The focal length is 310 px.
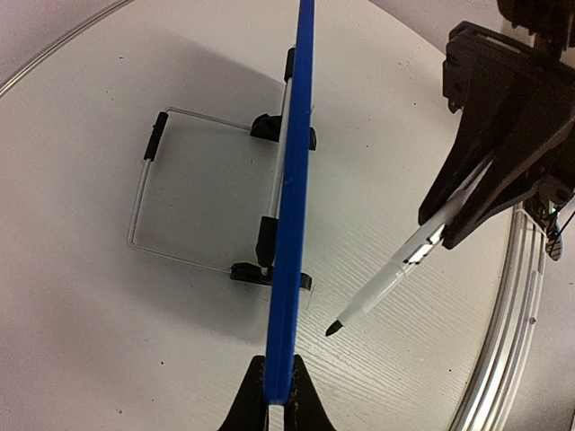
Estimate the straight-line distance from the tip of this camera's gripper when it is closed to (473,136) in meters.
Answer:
0.117

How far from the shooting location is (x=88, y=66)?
1.017 feet

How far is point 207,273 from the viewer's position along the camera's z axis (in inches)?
10.58

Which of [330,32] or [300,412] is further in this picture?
[330,32]

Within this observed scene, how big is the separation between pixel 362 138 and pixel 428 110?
0.157 metres

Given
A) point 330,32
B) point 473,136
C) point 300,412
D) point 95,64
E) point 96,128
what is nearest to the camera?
point 300,412

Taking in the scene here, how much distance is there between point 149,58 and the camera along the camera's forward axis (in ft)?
1.097

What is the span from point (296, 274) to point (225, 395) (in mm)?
233

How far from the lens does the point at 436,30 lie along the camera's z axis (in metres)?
0.509

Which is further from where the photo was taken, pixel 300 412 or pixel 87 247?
pixel 87 247

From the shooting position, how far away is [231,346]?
0.823ft

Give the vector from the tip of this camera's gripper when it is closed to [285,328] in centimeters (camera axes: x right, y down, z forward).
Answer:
(0.1, -2.7, -3.3)

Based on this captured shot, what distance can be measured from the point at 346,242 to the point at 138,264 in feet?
0.678

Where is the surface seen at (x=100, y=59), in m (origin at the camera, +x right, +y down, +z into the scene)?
(-0.233, -0.195, 0.318)

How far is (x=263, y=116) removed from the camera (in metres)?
0.333

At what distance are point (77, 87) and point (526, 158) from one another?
0.420 meters

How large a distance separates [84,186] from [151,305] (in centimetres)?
13.8

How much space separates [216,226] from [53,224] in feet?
0.549

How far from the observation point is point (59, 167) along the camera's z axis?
26.2 cm

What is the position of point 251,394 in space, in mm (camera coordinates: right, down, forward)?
(-7, 47, 68)

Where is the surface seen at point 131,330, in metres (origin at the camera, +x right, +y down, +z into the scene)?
(-0.130, 0.106, 0.233)

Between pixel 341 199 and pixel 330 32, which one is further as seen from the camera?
pixel 330 32

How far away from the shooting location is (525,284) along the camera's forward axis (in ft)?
1.156

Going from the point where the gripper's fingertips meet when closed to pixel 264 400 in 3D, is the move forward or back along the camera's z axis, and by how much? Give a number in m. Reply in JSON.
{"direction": "back", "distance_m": 0.030}

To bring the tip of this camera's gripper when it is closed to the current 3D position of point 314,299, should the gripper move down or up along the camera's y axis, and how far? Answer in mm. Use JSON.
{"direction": "down", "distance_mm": 34}

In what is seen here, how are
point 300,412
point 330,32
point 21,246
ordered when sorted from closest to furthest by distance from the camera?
point 300,412
point 21,246
point 330,32

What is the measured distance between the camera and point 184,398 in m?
0.224
